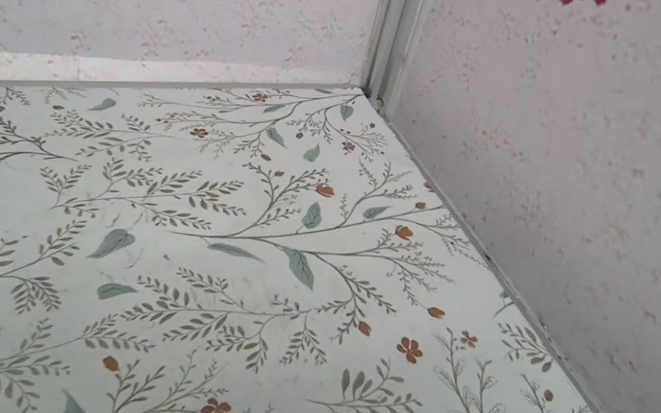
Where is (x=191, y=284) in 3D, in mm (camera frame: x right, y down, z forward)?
(-92, 47, 332)

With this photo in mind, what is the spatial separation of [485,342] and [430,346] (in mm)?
40

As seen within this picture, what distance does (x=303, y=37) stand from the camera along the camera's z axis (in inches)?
22.67

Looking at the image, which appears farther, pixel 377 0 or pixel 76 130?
pixel 377 0

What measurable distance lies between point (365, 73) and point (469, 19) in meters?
0.165

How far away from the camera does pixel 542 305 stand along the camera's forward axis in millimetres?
434

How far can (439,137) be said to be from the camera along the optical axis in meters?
0.547

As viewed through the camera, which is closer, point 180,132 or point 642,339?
point 642,339

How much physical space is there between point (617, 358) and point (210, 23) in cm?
46.7

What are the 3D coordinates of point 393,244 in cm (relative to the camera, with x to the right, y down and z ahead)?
(4.8, 2.6, 40.1)

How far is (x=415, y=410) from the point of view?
0.304 metres

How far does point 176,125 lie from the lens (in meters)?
0.455

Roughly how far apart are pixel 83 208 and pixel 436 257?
265 mm

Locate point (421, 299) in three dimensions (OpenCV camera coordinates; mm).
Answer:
(64, 60, 366)

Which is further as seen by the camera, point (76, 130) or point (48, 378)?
point (76, 130)

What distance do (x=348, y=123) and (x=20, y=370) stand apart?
352 millimetres

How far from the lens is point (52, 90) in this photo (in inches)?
17.77

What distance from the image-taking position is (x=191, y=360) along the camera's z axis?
0.966 feet

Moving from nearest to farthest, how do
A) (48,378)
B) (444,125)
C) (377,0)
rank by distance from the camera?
1. (48,378)
2. (444,125)
3. (377,0)

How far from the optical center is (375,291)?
0.363 metres

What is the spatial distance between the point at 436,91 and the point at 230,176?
0.251 metres

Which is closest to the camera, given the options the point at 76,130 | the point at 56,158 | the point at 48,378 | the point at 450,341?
the point at 48,378

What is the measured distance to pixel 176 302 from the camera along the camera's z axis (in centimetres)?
32.1
